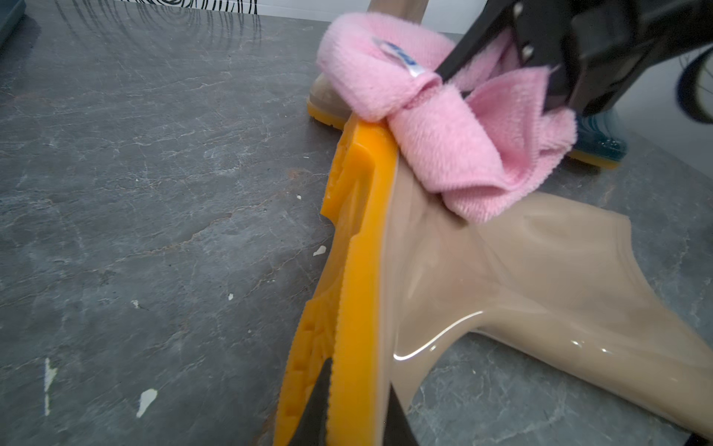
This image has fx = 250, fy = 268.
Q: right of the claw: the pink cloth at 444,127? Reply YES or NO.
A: YES.
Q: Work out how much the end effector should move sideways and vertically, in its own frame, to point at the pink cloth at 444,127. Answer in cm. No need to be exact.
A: 5cm to the right, then 7cm up.
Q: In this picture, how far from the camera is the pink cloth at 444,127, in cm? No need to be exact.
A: 13cm.
